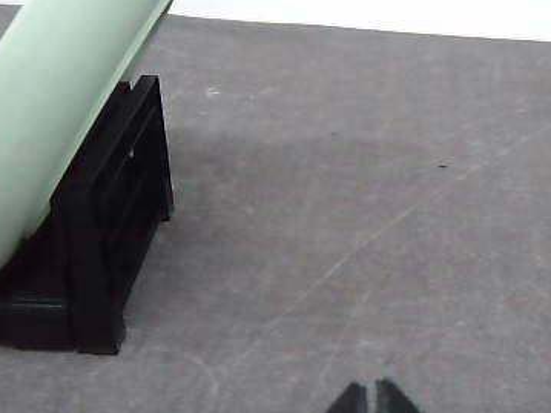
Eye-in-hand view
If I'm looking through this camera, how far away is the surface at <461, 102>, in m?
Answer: 0.541 meters.
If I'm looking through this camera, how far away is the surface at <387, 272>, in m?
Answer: 0.348 meters.
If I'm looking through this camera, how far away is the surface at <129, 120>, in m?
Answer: 0.309 meters.
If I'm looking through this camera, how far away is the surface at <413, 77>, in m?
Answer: 0.586 meters.
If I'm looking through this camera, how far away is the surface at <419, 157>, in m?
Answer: 0.458 meters.
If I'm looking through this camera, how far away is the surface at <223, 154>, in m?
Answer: 0.460 meters.
